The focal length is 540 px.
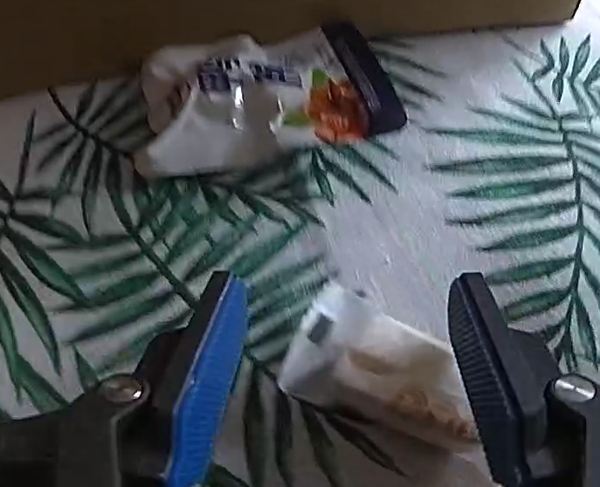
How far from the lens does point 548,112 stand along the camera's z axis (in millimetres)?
193

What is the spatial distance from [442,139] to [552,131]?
4.8 centimetres

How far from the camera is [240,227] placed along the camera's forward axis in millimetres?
156

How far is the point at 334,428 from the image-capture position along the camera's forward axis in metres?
0.125

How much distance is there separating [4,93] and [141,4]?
0.066m

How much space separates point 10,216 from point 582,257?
0.181m

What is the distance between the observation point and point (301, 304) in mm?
144

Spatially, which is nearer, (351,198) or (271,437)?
(271,437)

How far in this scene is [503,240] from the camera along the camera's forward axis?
0.158 metres

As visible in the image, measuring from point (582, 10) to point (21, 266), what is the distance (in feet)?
0.955

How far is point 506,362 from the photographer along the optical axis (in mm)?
84

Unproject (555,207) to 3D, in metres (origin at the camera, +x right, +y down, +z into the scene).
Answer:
(0.086, -0.010, 0.166)

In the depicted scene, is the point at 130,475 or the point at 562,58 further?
the point at 562,58

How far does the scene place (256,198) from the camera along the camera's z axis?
163 millimetres

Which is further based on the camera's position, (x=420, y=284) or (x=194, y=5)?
(x=194, y=5)

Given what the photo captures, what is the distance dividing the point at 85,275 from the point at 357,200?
0.084 meters

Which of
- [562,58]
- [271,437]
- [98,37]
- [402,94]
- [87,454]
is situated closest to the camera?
[87,454]

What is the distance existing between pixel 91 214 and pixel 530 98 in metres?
0.171

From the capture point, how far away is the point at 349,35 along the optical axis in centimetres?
19.1

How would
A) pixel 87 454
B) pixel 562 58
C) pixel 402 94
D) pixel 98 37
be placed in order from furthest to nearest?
pixel 562 58 → pixel 402 94 → pixel 98 37 → pixel 87 454

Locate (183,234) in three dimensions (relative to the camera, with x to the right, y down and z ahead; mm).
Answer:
(-34, -2, 154)

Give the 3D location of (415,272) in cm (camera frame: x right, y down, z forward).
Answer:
(3.2, 0.9, 15.0)

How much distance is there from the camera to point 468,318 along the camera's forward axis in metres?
0.101
